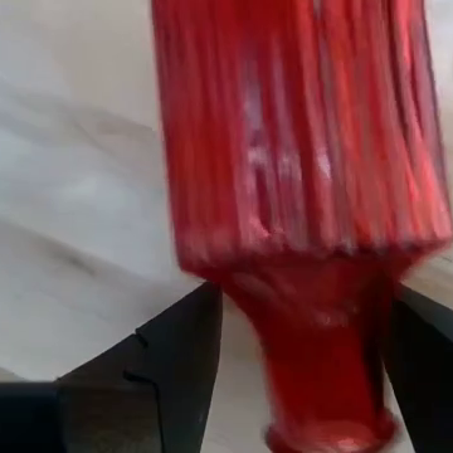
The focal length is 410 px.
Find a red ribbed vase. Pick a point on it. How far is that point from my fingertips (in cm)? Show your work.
Where the fingertips would meet: at (300, 296), depth ≈ 10.9 cm
Red ribbed vase: at (303, 139), depth ≈ 6.9 cm
Forward = object depth - fingertip depth = 6.9 - 10.9 = -4.0 cm
Right of the fingertips ≈ -0.3 cm
Down from the fingertips ≈ -3.3 cm
Total distance = √(forward² + right² + down²) = √((-4.0)² + (-0.3)² + (-3.3)²) = 5.2 cm
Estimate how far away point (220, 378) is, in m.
0.124
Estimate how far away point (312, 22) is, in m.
0.069
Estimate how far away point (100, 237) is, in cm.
12.9
